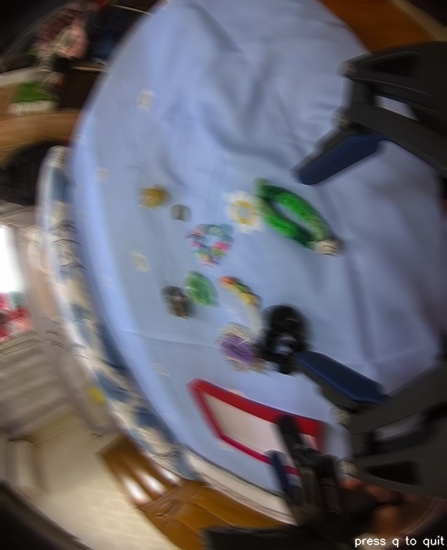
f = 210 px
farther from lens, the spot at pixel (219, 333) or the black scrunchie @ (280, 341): The spot at pixel (219, 333)
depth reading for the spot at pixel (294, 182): 179 mm
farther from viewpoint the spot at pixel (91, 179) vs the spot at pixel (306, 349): The spot at pixel (91, 179)
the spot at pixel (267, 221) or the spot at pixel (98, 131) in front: The spot at pixel (267, 221)
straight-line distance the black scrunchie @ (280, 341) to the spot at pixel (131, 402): 971 mm
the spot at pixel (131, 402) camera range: 799 mm
